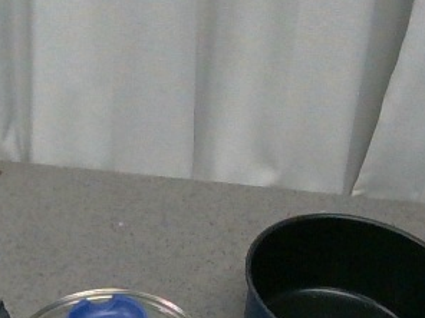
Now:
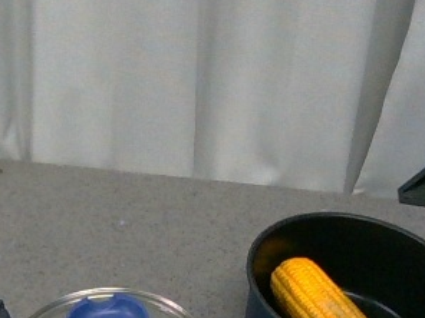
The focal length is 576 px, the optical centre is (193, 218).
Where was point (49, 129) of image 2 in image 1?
[48, 130]
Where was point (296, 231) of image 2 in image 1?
[294, 232]
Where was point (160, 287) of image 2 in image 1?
[159, 288]
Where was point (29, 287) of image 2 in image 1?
[28, 288]
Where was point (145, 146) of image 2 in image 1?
[144, 148]
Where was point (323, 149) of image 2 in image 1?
[322, 150]
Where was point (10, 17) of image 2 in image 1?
[9, 19]
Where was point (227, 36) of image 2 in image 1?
[226, 37]
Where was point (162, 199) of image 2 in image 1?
[162, 200]
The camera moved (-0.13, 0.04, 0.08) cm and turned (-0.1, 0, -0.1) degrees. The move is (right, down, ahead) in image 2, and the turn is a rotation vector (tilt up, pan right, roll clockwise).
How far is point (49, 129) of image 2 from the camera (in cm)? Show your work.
In image 1: (48, 130)
Lens distortion: small
With the camera's turn undone = (48, 130) rotated by (0.1, 0, 0.1) degrees = (48, 129)
Parallax in x = 48 - 49 = -1 px, too small to triangulate
Depth ≈ 70.3 cm
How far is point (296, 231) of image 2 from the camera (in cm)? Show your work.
In image 1: (294, 232)
Lens distortion: small
With the camera's turn undone = (294, 232) rotated by (0.1, 0, 0.1) degrees = (294, 231)
Parallax in x = 294 - 296 = -2 px, too small to triangulate
Depth ≈ 49.7 cm
